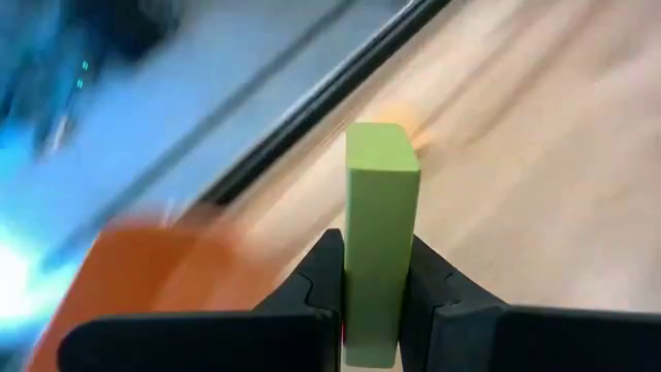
**Question:** Depth to the spot at pixel (148, 320), please. Tell me briefly.
**Answer:** Roughly 3cm from the viewpoint.

**Question:** What depth would a depth sensor at the camera report for the spot at pixel (407, 258)? Tell me briefly.
**Answer:** 7cm, roughly.

**Question:** depth check: the spot at pixel (425, 65) vs the spot at pixel (316, 279), which is farther
Tell me briefly.
**Answer:** The spot at pixel (425, 65), by depth.

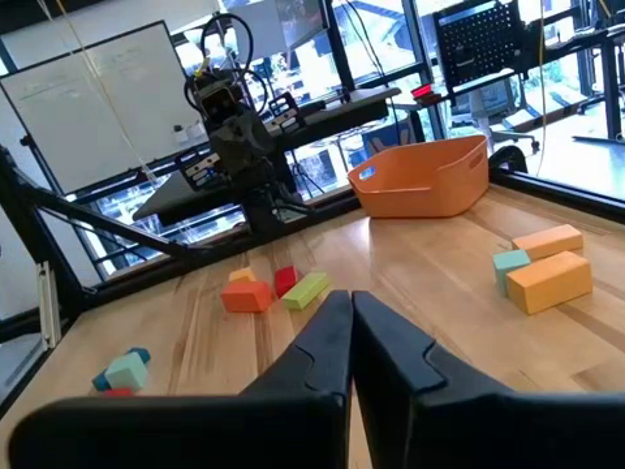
**Question:** Depth to the spot at pixel (108, 136), please. Tell me briefly.
**Answer:** Roughly 308cm from the viewpoint.

**Question:** What depth would a depth sensor at the camera report for the spot at pixel (184, 301)? Tell me briefly.
**Answer:** 64cm, roughly.

**Question:** depth check: the spot at pixel (176, 137) vs the spot at pixel (409, 213), which is farther
Tell me briefly.
**Answer:** The spot at pixel (176, 137), by depth.

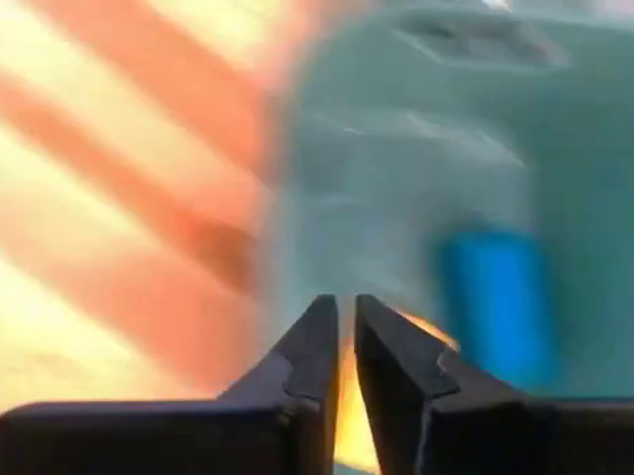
**Question:** Depth to the spot at pixel (194, 352), please. Tell me briefly.
**Answer:** Roughly 18cm from the viewpoint.

**Question:** What depth would a depth sensor at the camera report for the spot at pixel (403, 269)? Tell me briefly.
**Answer:** 20cm, roughly.

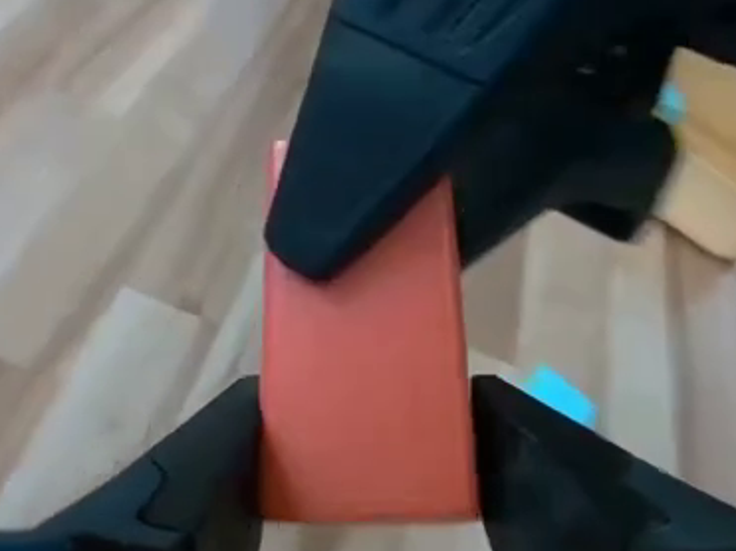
**Question:** Depth to the spot at pixel (371, 219), please. Tell me briefly.
**Answer:** Roughly 10cm from the viewpoint.

**Question:** What depth would a depth sensor at the camera report for the spot at pixel (197, 88)? Tell me briefly.
**Answer:** 34cm, roughly.

